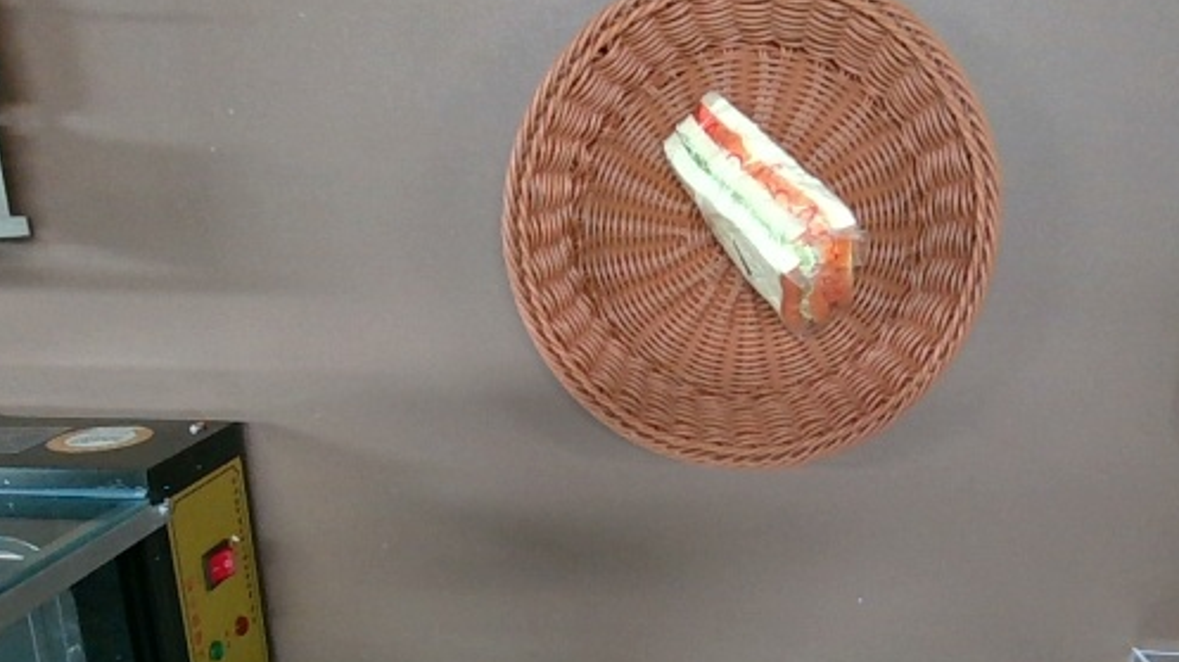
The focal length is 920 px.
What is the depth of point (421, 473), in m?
0.661
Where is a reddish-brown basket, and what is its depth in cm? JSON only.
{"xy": [648, 326], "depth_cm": 60.9}
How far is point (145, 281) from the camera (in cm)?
62.6
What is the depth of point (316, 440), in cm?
65.7
